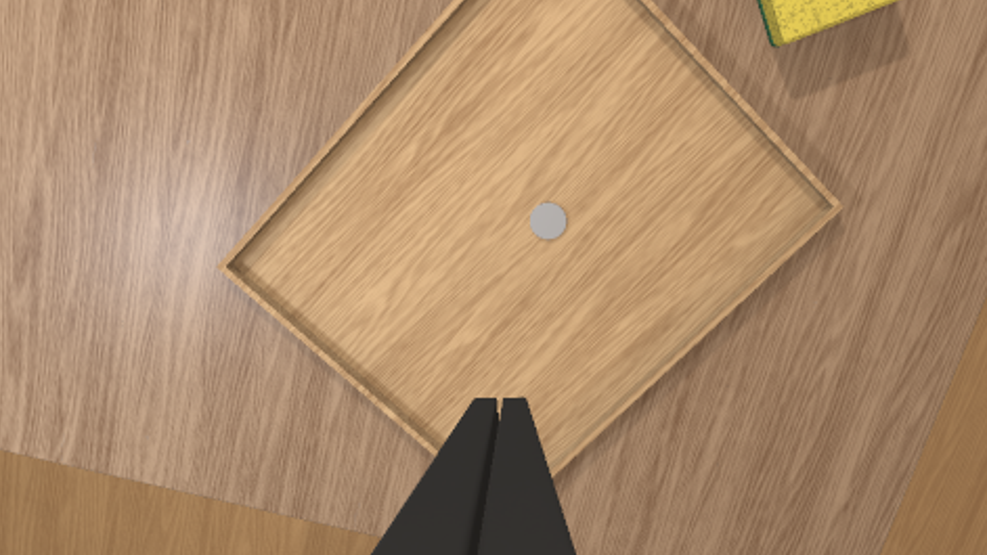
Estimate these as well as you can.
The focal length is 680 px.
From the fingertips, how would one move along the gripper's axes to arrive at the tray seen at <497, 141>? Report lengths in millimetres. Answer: 20mm left, 40mm up and 290mm forward in the hand's frame.
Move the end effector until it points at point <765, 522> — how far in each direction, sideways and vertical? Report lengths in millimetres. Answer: Go 158mm right and 216mm down.
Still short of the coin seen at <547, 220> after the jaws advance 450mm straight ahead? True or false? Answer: false
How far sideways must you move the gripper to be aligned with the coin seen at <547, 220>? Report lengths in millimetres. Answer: For the coin seen at <547, 220>: 10mm right.
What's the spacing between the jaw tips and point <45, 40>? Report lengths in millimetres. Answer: About 422mm.
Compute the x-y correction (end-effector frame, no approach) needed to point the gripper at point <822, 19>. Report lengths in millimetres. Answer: Go 159mm right and 105mm up.
